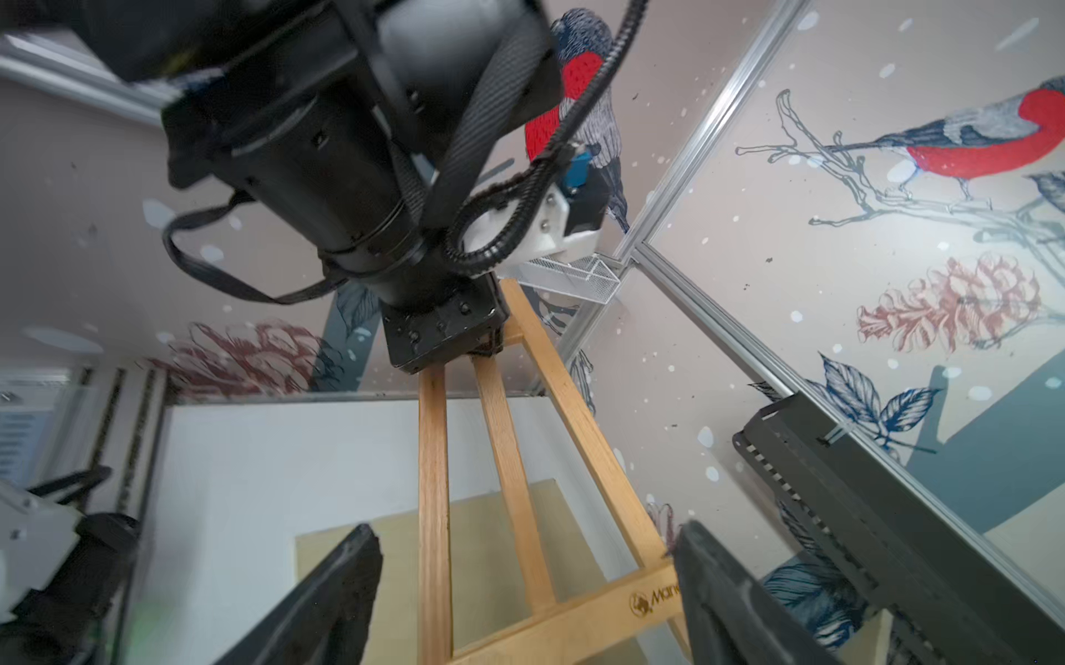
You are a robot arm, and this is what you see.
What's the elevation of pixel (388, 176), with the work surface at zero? Approx. 19.1 inches.
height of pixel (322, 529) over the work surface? Approx. 0.0 inches.
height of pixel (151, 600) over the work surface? Approx. 0.0 inches.
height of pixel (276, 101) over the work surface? Approx. 19.6 inches.
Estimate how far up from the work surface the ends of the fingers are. Approx. 18.0 inches.
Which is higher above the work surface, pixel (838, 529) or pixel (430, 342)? Pixel (430, 342).
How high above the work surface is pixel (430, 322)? Approx. 16.6 inches.
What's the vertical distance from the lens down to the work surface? Approx. 21.2 inches.
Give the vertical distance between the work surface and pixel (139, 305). Approx. 4.0 inches.
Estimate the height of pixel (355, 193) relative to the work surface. Approx. 18.8 inches.
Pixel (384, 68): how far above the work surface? Approx. 20.5 inches.
